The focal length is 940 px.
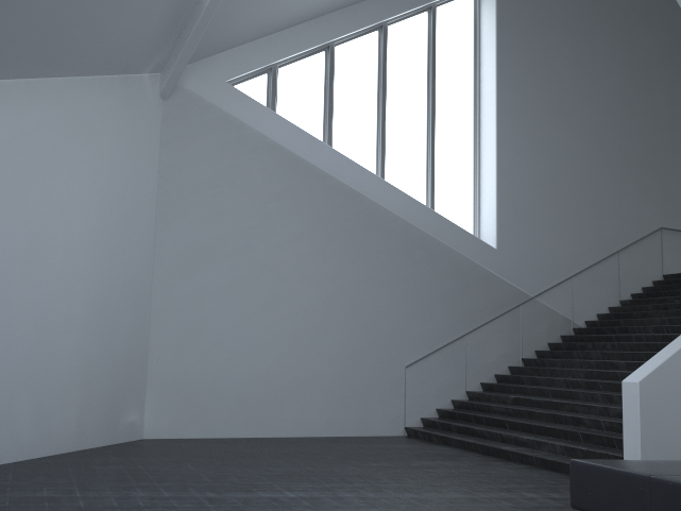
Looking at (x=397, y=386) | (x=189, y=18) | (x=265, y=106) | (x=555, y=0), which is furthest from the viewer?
(x=555, y=0)

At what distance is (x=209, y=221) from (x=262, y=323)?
2.01 metres

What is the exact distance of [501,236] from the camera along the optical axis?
19.8m

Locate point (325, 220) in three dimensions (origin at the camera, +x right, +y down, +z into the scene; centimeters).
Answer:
(-28, -65, 1727)

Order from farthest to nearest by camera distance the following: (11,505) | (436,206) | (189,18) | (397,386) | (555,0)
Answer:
(555,0) → (436,206) → (397,386) → (189,18) → (11,505)

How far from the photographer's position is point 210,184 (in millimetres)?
15957

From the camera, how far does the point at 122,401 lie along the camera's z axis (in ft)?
46.7

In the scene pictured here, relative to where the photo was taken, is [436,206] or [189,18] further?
[436,206]

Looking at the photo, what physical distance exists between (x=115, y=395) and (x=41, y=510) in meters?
5.87

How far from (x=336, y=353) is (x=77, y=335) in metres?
5.67

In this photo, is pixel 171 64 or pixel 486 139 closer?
pixel 171 64

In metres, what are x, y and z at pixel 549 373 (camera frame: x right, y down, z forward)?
(3.89, 2.19, 18.16)

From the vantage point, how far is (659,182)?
2279 centimetres

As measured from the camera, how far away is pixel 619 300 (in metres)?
21.7

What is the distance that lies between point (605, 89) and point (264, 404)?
37.0 ft

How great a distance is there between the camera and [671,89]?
23.4 metres

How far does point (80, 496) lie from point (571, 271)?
46.3ft

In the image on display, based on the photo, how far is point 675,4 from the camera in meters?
23.7

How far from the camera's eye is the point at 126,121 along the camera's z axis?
14.2 meters

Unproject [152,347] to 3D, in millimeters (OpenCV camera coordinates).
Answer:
(-3040, 1494, 15149)

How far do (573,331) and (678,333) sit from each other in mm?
3318

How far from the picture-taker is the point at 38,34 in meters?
11.1

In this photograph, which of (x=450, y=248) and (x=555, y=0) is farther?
(x=555, y=0)
